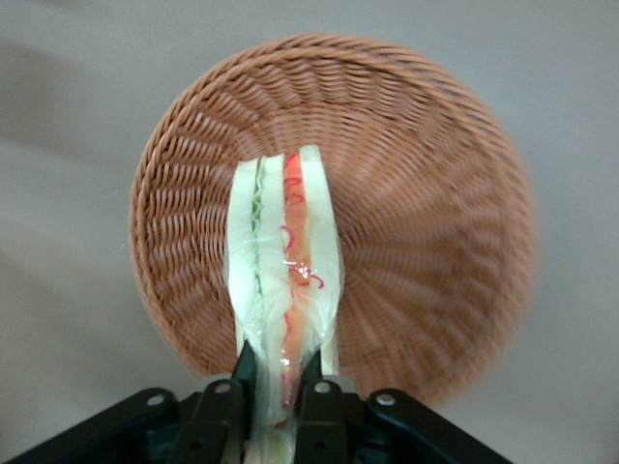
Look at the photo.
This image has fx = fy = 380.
Ranking the sandwich at (286, 250) and the spot at (370, 169) by distance from the camera, which comes out farther?
=> The spot at (370, 169)
What is the distance between the camera and the spot at (145, 25)?
=> 31 centimetres
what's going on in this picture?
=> a black gripper is holding a sandwich in clear wrap over a round woven basket on a pale surface.
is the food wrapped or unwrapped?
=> wrapped in clear plastic
Estimate depth: the spot at (564, 221).
=> 29 centimetres
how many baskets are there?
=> just one
Find the distance between the spot at (287, 98) and the camera.
=> 28 centimetres
